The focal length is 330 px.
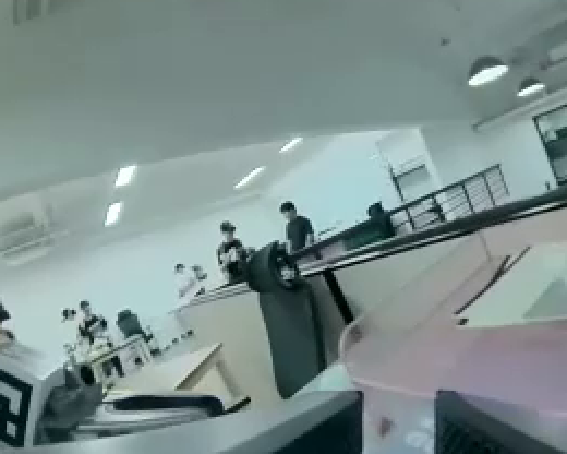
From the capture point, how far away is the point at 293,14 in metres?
3.040

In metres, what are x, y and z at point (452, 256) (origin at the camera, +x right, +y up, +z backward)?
(0.222, -0.040, -0.394)

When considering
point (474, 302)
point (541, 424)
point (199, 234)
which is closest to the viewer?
point (541, 424)

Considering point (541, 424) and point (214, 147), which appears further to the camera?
point (214, 147)

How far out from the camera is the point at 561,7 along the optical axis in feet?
10.430

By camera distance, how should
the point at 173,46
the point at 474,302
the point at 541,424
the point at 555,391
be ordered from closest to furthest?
the point at 541,424 < the point at 555,391 < the point at 474,302 < the point at 173,46

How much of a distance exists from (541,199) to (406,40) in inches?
163.80

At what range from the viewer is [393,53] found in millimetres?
3833

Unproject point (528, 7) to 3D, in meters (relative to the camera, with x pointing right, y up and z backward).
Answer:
(3.199, 3.256, -3.229)

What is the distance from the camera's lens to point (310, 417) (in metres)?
0.079

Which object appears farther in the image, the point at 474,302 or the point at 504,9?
the point at 504,9

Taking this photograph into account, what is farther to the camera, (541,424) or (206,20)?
(206,20)

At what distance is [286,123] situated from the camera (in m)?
3.422

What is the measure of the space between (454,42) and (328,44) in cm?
212.5

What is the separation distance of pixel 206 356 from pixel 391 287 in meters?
1.239

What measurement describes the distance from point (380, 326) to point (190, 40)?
312.2 cm

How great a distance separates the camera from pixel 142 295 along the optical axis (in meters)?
6.331

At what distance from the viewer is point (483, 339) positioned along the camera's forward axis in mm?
240

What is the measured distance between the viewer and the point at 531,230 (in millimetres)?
557

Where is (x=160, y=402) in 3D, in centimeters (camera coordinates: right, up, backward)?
(-10.8, -14.0, -26.2)

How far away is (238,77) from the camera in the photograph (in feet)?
9.989

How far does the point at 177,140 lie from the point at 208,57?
0.774 m

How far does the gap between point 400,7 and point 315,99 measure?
148.3 centimetres
